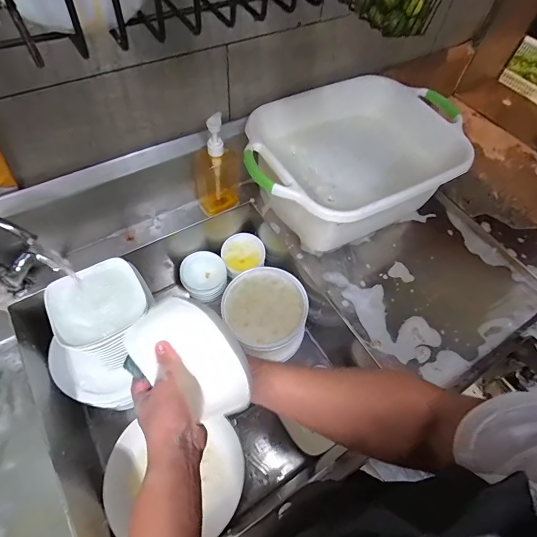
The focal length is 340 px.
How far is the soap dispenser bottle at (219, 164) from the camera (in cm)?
71.0
